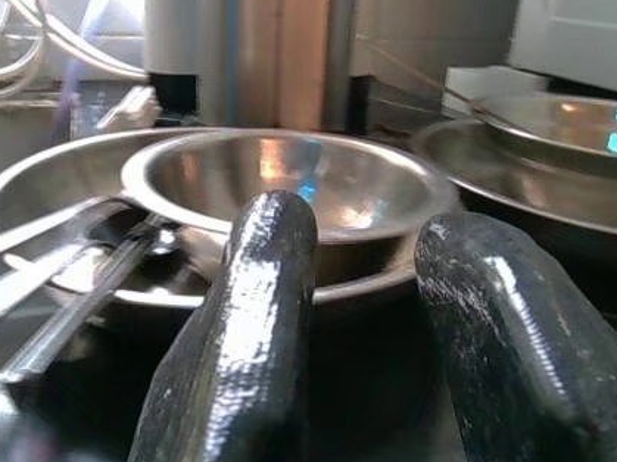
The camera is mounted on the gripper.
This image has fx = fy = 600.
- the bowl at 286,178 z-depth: 26.8 centimeters.
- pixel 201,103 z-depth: 42.8 centimeters.
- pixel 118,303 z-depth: 17.0 centimeters.
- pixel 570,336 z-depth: 6.4 centimeters.
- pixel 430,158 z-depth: 32.5 centimeters.
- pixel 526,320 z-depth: 6.7 centimeters.
